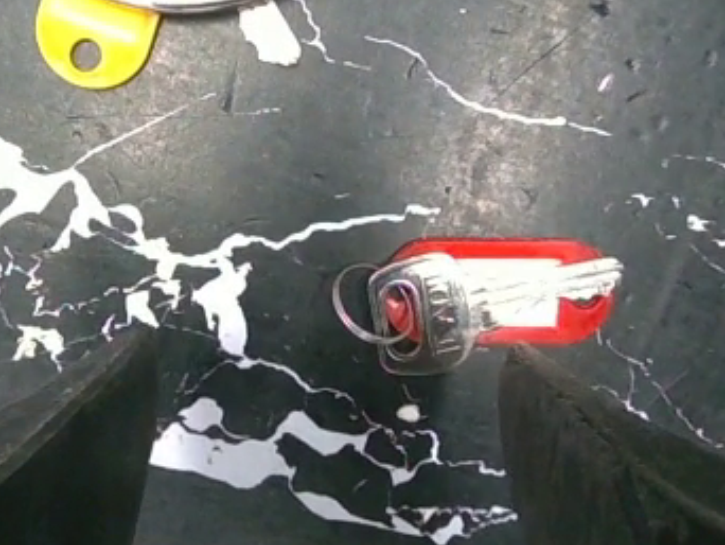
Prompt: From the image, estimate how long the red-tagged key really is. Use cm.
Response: 5.9

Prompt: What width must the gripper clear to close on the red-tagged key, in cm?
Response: 2.2

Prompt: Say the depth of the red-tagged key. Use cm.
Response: 17.1

